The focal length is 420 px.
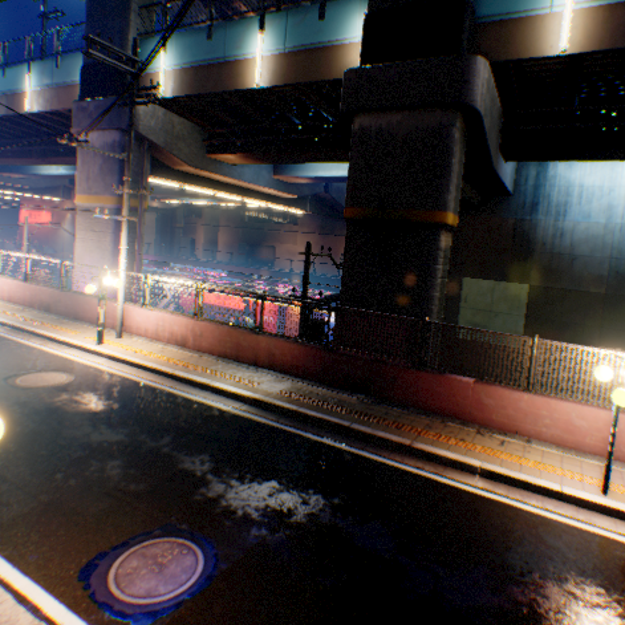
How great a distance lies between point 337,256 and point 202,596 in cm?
5670

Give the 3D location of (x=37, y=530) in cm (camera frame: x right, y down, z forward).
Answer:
(-354, 280, 607)

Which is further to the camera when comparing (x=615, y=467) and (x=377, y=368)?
(x=377, y=368)

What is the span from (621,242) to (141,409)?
18.9 meters

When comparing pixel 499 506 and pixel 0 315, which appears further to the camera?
pixel 0 315

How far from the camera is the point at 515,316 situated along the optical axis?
63.2 feet

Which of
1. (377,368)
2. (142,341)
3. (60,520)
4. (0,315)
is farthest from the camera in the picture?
(0,315)

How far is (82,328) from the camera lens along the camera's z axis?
16.4 m

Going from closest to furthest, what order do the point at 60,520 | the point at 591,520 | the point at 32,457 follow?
the point at 60,520 < the point at 591,520 < the point at 32,457

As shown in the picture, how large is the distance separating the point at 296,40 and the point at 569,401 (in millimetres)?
13805

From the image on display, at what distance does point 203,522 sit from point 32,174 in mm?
43299

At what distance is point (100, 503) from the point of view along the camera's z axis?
6.68 meters

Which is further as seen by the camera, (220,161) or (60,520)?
(220,161)

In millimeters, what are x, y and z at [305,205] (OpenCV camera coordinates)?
(-400, -8240, 31865)

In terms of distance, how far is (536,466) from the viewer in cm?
809

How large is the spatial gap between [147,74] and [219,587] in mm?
19299

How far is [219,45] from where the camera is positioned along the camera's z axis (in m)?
15.8

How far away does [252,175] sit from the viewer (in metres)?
24.2

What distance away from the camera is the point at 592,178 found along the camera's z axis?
17.0 meters

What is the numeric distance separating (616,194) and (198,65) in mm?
17982

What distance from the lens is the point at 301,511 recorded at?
6.73m

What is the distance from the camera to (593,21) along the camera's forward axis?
9598 mm

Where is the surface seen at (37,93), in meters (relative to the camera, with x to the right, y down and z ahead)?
(-14.02, -11.33, 22.20)
